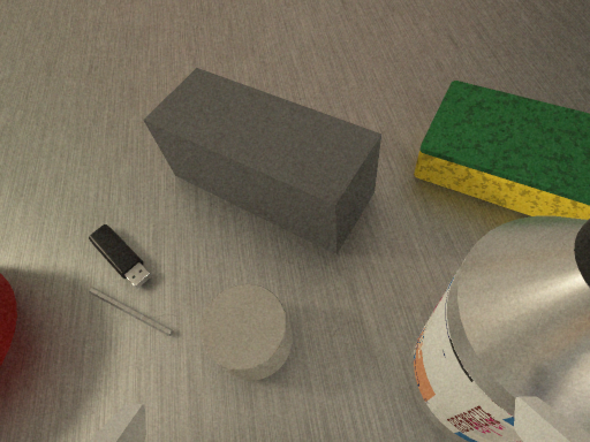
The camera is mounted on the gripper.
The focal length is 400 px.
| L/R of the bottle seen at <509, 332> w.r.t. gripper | Right |
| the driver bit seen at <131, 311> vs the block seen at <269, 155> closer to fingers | The block |
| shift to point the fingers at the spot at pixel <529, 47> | Right by 19.2 cm, then up by 16.7 cm |
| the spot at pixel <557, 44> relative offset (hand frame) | Right by 21.4 cm, then up by 17.0 cm, then forward by 25.2 cm |
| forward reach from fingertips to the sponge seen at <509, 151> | 15.0 cm |
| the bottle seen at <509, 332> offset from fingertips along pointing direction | 1.0 cm |
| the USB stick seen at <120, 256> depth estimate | 26.2 cm |
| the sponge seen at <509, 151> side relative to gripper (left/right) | Right |
